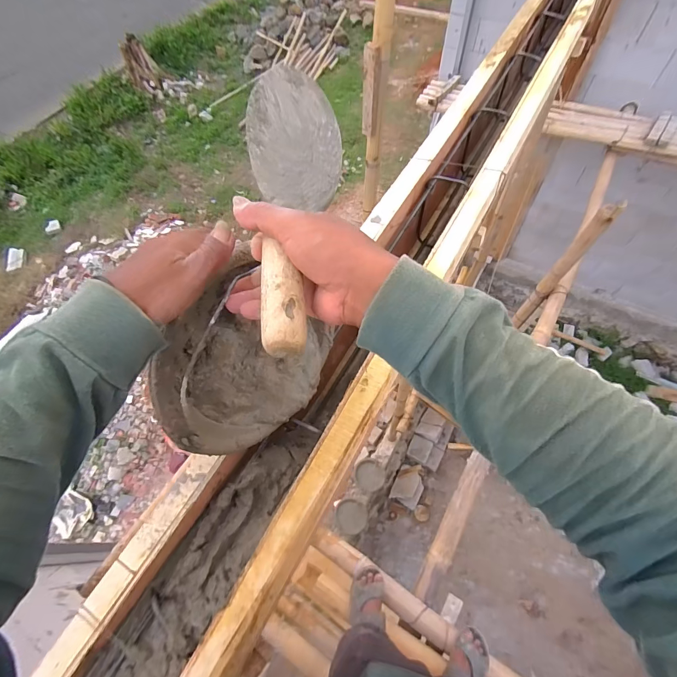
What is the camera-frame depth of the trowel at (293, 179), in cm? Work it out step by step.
Edge pixels: (293, 67), (293, 355)
Physical size across the line of sight ≈ 22.8 cm
Apparent size = 355 - 67 = 288 px
Focal length ≈ 360 px
Depth = focal length × physical size / apparent size = 360 × 22.8 / 288 = 28.5 cm
